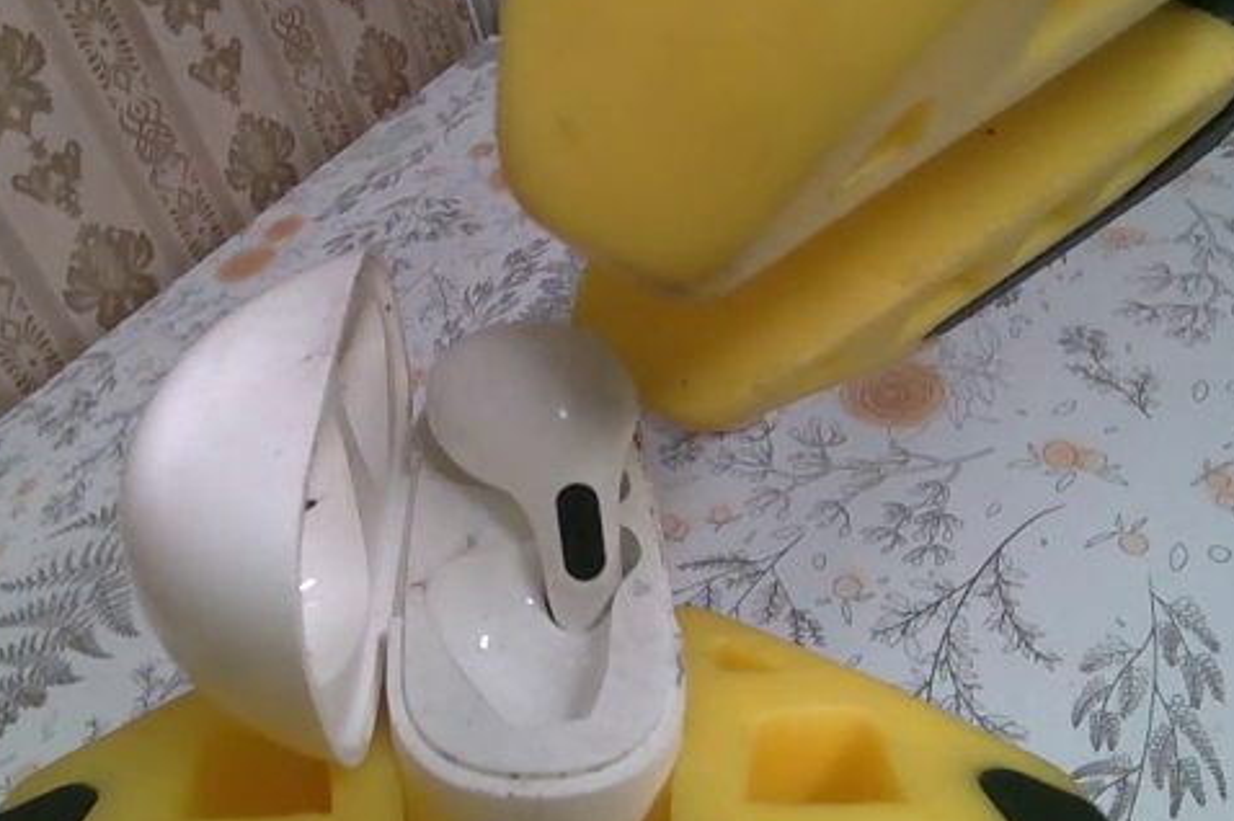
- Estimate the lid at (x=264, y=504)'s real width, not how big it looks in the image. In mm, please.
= 19
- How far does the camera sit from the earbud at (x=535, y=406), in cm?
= 7.7
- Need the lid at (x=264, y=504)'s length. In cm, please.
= 3.1
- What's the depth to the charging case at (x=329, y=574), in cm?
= 6.5
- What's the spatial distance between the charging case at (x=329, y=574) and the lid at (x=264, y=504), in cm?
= 0.7
